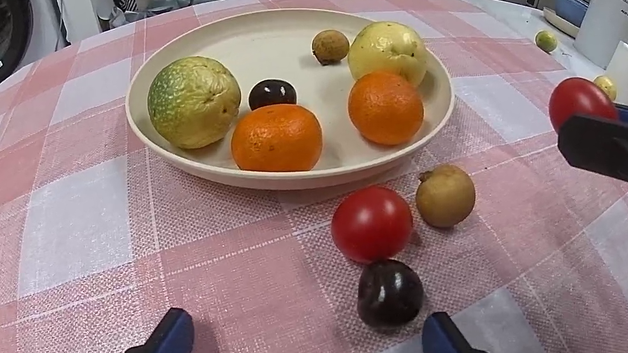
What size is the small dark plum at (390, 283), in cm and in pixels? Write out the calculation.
Actual span ≈ 2.3 cm
Edge pixels: (390, 259), (390, 327)
Span in the image = 327 − 259 = 68 px
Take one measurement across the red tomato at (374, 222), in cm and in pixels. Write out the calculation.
Actual span ≈ 3.0 cm
Edge pixels: (331, 232), (411, 215)
Span in the image = √((411 − 331)² + (232 − 215)²) = 82 px
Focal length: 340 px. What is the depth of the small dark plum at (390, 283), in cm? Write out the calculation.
Depth = focal length × actual span ÷ span in the image = 340 × 2.3 ÷ 68 = 11.5 cm
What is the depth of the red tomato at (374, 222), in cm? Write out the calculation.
Depth = focal length × actual span ÷ span in the image = 340 × 3.0 ÷ 82 = 12.4 cm
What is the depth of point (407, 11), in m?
0.318
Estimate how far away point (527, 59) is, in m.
0.272
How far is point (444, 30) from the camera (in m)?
0.291
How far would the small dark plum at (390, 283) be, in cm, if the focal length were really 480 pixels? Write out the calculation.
Depth = focal length × actual span ÷ span in the image = 480 × 2.3 ÷ 68 = 16.2 cm
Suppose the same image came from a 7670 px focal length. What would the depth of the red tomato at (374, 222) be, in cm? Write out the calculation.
Depth = focal length × actual span ÷ span in the image = 7670 × 3.0 ÷ 82 = 280.6 cm
